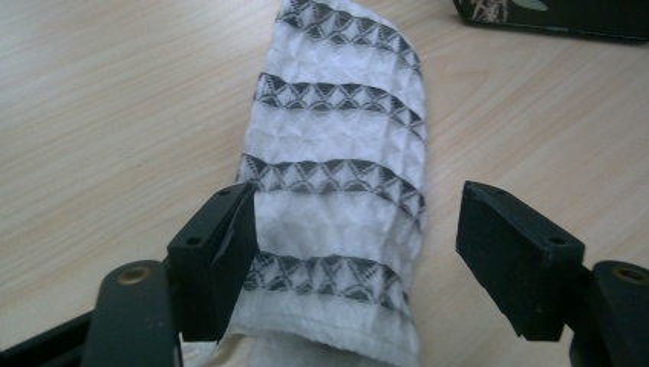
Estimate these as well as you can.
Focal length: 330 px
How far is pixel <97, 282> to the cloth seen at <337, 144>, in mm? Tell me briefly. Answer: Estimated: 112 mm.
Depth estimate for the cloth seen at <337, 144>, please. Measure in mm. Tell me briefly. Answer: Looks like 126 mm.
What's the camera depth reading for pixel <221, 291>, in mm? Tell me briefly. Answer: About 70 mm from the camera.
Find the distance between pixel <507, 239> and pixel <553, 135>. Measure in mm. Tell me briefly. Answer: ~116 mm
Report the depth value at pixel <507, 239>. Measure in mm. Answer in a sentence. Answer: It's 76 mm away.
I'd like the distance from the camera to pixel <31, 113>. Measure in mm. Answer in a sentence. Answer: Pixel <31, 113> sits about 172 mm away.
